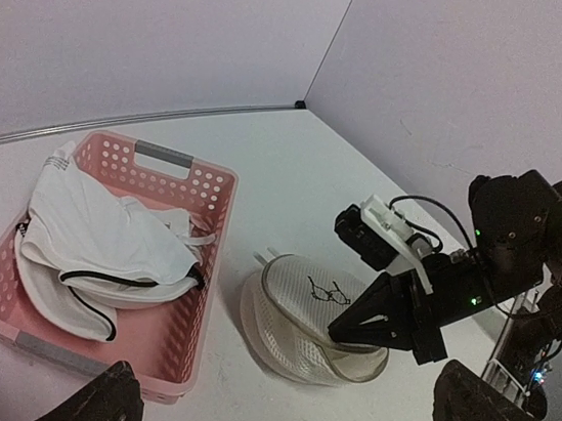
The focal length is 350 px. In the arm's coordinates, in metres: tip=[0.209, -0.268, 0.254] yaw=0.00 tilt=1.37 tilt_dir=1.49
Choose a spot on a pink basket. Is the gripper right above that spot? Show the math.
Pink basket: pixel (160, 340)
Where the gripper would land: below the picture
Offset right in the picture ≈ -0.046 m
Offset up in the picture ≈ 0.132 m
Picture right, in the arm's axes = (cos(yaw), sin(yaw)) = (cos(0.00), sin(0.00)) = (1.000, 0.000)
Picture up, in the arm's axes = (-sin(yaw), cos(yaw)) = (0.000, 1.000)
Move = offset right × picture right + offset up × picture up = -0.046 × (1.000, 0.000) + 0.132 × (0.000, 1.000) = (-0.046, 0.132) m
Goal = tip + move = (0.209, -0.268) + (-0.046, 0.132) = (0.163, -0.136) m
Distance to move = √((-0.046)² + 0.132²) = 0.140 m
Lined up (within 0.02 m)? 0.140 ≥ 0.02, so no
